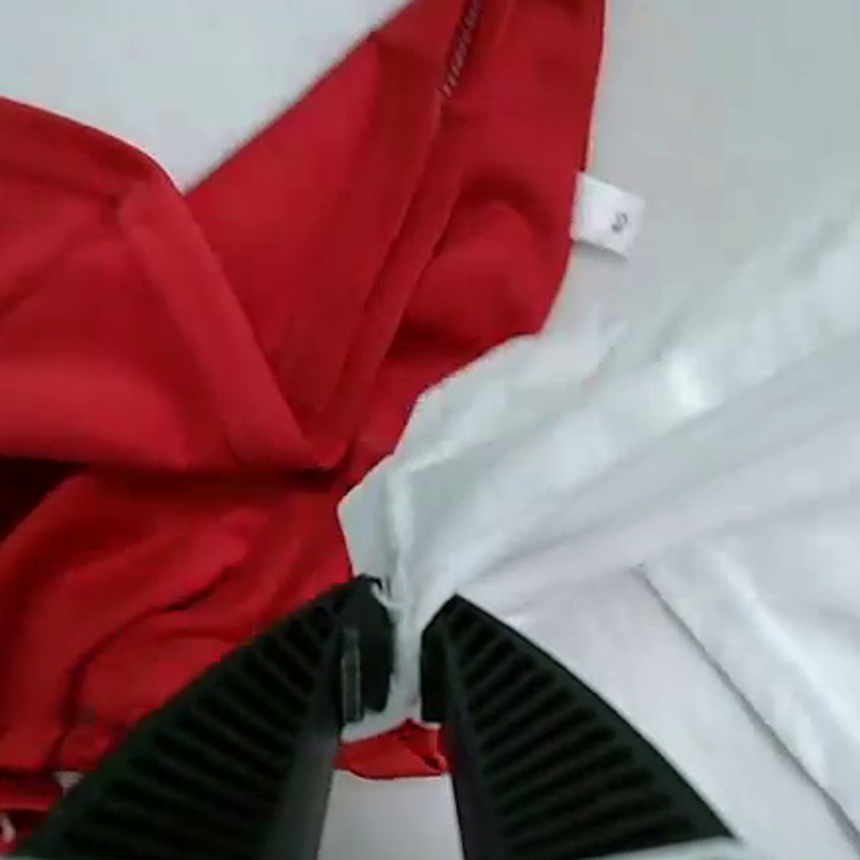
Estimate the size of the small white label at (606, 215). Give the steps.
Real span ≈ 1.6 cm
Edges: (576, 206), (640, 225)
Apparent span = √((640 − 576)² + (225 − 206)²) = 67 px
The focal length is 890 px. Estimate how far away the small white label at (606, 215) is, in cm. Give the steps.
Distance from the camera = focal length × real span ÷ apparent span = 890 × 1.6 ÷ 67 = 21.3 cm
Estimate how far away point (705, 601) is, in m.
0.219
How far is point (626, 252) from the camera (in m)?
0.213
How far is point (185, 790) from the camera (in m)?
0.089
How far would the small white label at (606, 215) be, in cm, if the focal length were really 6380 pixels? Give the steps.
Distance from the camera = focal length × real span ÷ apparent span = 6380 × 1.6 ÷ 67 = 152.4 cm
